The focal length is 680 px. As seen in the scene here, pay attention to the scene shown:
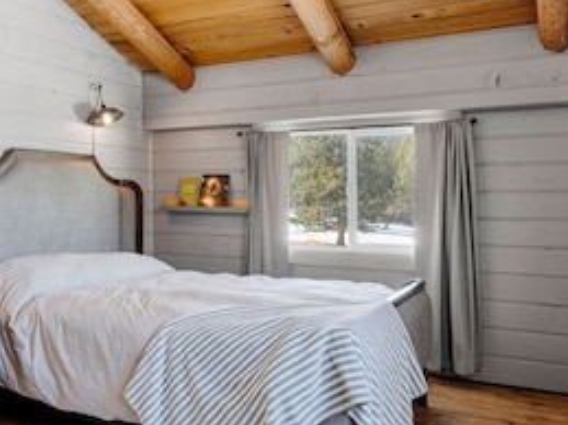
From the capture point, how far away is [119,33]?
16.0 ft

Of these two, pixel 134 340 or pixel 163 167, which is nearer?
pixel 134 340

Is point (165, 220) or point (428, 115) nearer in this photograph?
point (428, 115)

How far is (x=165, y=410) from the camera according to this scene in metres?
2.83

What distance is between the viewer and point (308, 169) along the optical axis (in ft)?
17.1

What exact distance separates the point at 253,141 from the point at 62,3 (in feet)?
5.66

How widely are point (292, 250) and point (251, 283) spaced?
52.4 inches

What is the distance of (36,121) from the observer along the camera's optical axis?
4243mm

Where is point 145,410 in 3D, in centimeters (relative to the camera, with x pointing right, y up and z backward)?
(-59, -83, -283)

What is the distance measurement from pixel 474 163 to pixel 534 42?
80 centimetres

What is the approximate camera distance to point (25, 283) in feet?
11.3

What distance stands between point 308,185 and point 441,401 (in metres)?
1.75

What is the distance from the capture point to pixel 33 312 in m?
3.24

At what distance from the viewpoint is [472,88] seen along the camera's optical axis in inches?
182

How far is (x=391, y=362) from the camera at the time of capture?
10.1 feet

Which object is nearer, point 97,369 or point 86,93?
point 97,369

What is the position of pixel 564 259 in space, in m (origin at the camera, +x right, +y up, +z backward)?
(1.63, -0.27, -4.58)

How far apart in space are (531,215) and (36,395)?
3171 millimetres

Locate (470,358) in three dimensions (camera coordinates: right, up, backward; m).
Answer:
(1.11, -0.91, -4.65)

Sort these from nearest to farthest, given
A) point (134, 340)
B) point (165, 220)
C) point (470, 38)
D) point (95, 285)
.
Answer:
point (134, 340) < point (95, 285) < point (470, 38) < point (165, 220)

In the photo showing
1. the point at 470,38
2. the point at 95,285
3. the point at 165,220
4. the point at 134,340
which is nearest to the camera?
the point at 134,340

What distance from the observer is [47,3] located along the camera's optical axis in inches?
170

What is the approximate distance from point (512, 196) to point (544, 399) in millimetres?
1225
